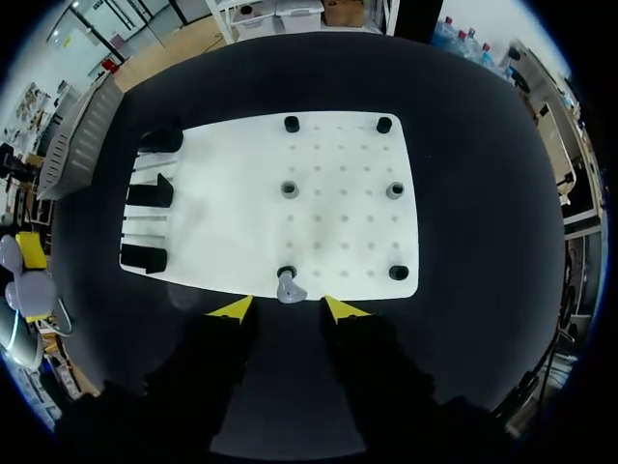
- What distance is pixel x=322, y=379 from the camera at? Answer in centimeters. Number only.
= 13.4
- Need depth of pixel x=435, y=269 from the camera. Answer in centimeters. Number only.
= 13.5
- How far back from the lens is pixel x=163, y=251? Answer in centimeters. Number only.
= 15.6
- How far apart, point to point, are pixel x=204, y=159 and pixel x=163, y=251? Answer in centimeters. Number only.
= 9.4
- Where along the depth axis is pixel x=378, y=246, counting from the camera? Answer in centimeters. Number only.
= 14.1
- Does pixel x=308, y=235 appear closer to the camera than pixel x=204, y=159 in this picture?
= Yes.
- please estimate depth for pixel x=422, y=199
Answer in centimeters. Number only.
= 14.5
